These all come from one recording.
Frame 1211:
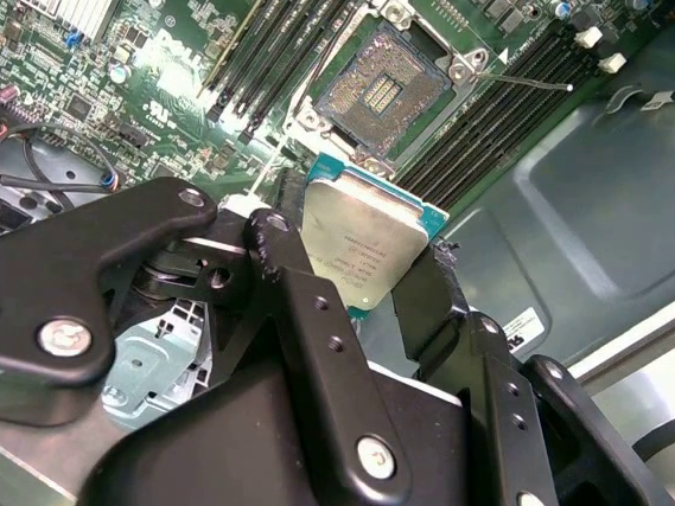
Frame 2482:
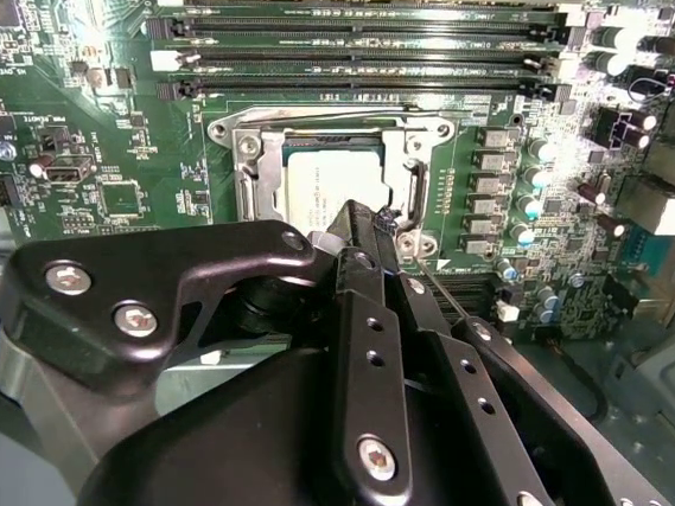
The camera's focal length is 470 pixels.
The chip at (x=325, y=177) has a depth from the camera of 19.8 centimeters.
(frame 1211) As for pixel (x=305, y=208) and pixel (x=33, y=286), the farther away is pixel (x=305, y=208).
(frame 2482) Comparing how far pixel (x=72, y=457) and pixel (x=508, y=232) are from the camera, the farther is pixel (x=508, y=232).
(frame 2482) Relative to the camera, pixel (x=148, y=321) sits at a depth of 7.2 centimeters.
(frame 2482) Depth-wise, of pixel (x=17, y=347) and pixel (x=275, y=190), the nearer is pixel (x=17, y=347).
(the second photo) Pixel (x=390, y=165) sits 19.8 centimeters from the camera.
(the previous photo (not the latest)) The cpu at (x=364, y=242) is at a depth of 14.7 centimeters.
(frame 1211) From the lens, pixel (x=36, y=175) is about 27.8 centimeters away.
